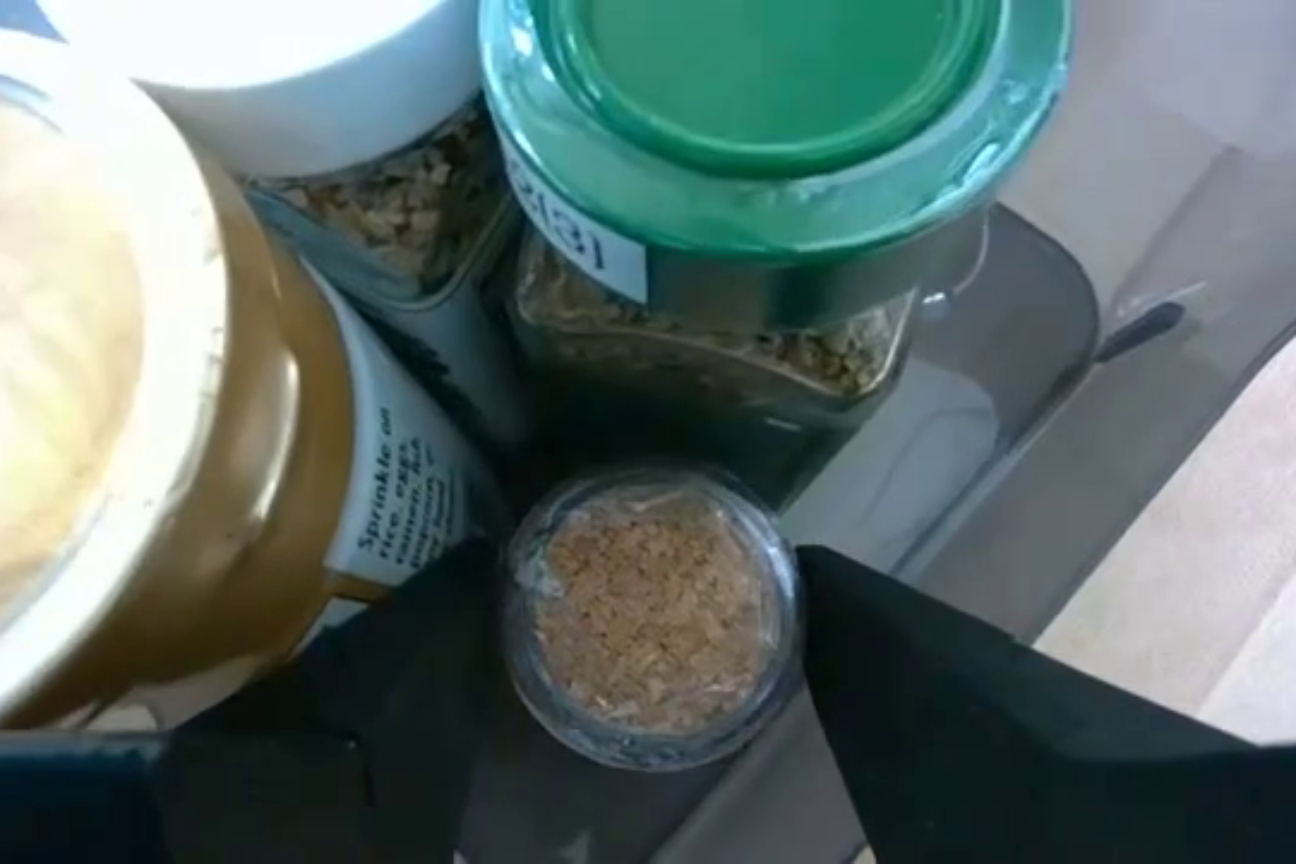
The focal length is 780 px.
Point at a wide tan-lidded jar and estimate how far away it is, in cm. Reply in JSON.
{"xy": [133, 459], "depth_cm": 5.0}
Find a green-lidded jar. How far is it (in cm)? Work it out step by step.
Pixel: (764, 145)
Endpoints: (507, 165), (1014, 165)
Size in pixels = 1014 - 507 = 507 px
Real size: about 3.7 cm
Depth = focal length * real size / size in pixels = 780 * 3.7 / 507 = 5.7 cm
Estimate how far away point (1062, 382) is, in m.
0.16
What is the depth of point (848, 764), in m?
0.09
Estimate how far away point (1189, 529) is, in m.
0.15
